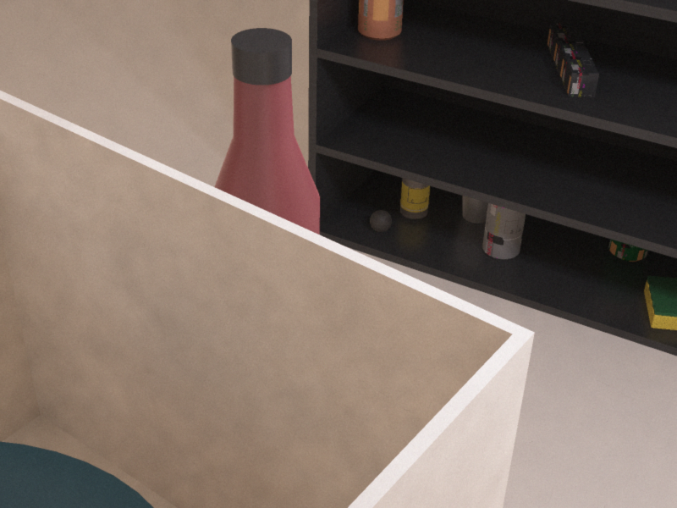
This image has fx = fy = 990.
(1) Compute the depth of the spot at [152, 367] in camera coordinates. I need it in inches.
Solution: 19.0
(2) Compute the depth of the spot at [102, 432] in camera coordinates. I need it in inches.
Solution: 21.7
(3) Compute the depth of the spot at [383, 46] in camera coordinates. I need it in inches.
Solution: 63.4
